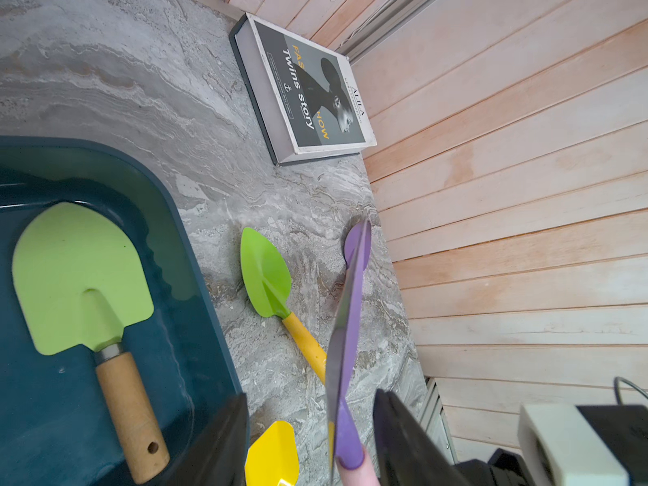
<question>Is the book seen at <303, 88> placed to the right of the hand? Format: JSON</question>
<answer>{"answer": false}</answer>
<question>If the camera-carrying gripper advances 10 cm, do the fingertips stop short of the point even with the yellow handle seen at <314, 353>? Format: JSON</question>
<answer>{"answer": true}</answer>
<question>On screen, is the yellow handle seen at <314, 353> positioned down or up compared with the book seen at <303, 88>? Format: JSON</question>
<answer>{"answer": "down"}</answer>
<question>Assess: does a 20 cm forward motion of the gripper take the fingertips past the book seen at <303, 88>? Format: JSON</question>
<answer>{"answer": false}</answer>
